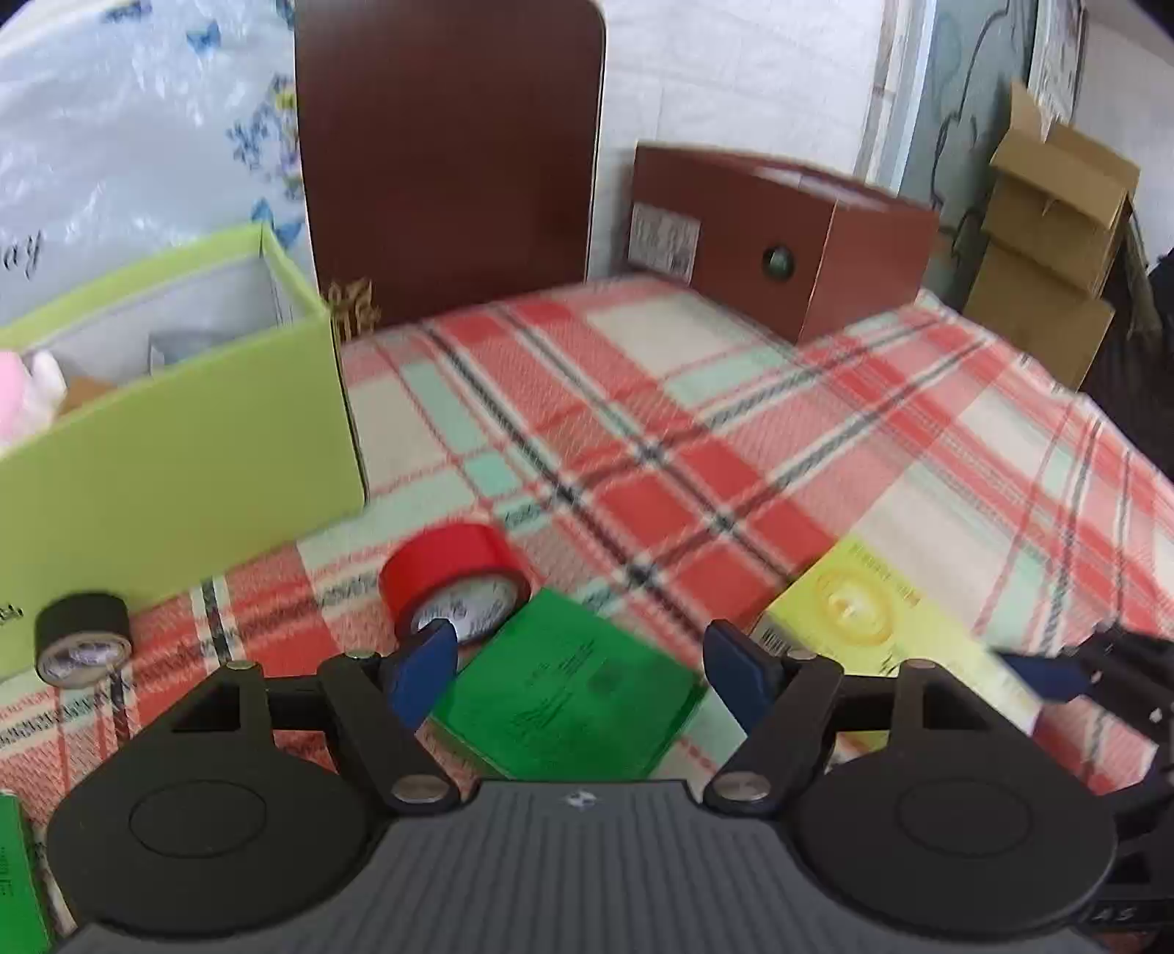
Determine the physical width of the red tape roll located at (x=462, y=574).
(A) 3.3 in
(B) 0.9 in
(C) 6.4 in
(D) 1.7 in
D
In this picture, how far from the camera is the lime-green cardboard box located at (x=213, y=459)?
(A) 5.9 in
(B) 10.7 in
A
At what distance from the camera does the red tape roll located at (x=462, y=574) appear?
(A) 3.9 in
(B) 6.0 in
B
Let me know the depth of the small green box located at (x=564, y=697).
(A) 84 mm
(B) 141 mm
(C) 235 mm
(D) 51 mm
B
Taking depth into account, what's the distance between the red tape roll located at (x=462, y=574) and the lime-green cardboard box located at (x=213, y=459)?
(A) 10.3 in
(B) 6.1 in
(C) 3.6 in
C
